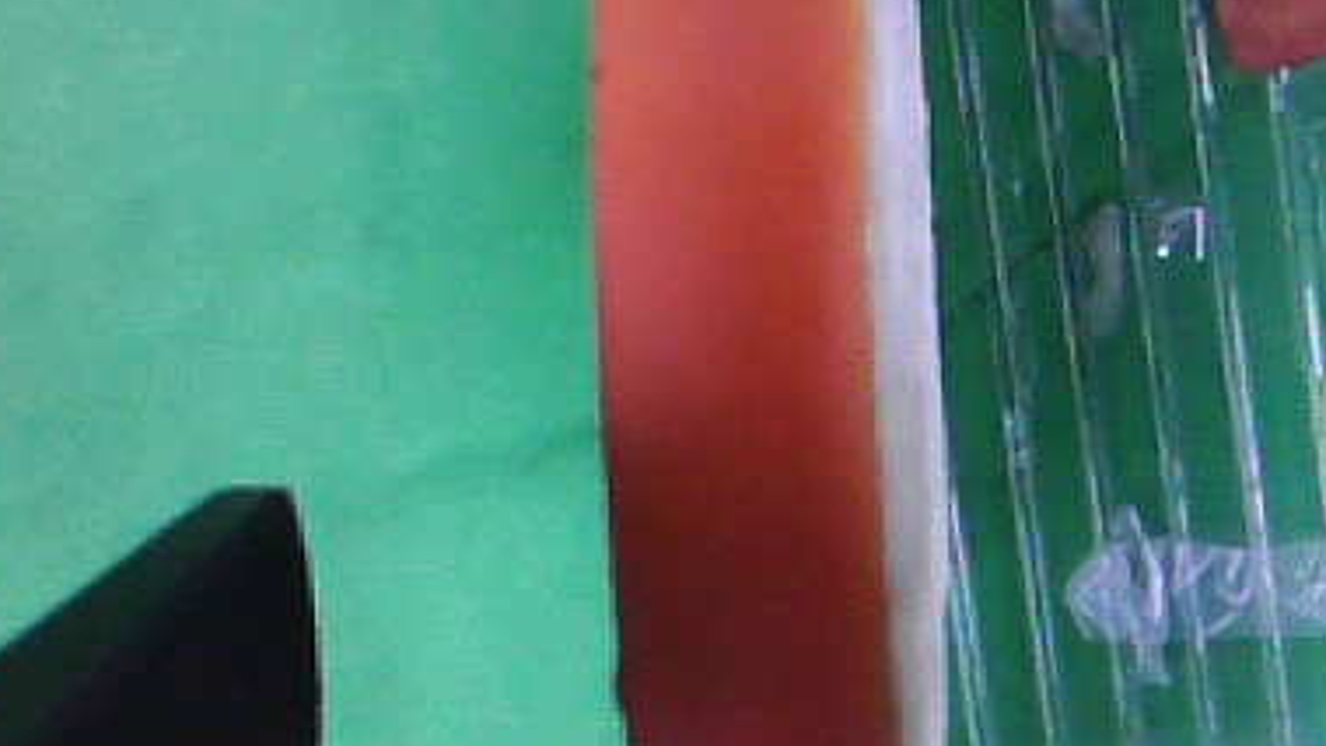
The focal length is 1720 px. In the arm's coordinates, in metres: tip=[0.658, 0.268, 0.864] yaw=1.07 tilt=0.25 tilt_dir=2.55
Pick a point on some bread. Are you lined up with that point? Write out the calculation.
Bread: at (764, 401)
Going straight down, the gripper lands at: (838, 602)
Gap right in the picture ≈ -0.006 m
Gap up in the picture ≈ 0.016 m
Picture right, in the arm's axes = (cos(yaw), sin(yaw)) = (cos(1.07), sin(1.07)) = (0.480, 0.877)
Picture up, in the arm's axes = (-sin(yaw), cos(yaw)) = (-0.877, 0.480)
Move = gap right · picture right + gap up · picture up = -0.006 · (0.480, 0.877) + 0.016 · (-0.877, 0.480) = (-0.017, 0.002) m
Target = tip + move = (0.658, 0.268) + (-0.017, 0.002) = (0.641, 0.270) m
Distance to move = √((-0.017)² + 0.002²) = 0.017 m
Lined up (within 0.02 m)? 0.017 < 0.02, so yes
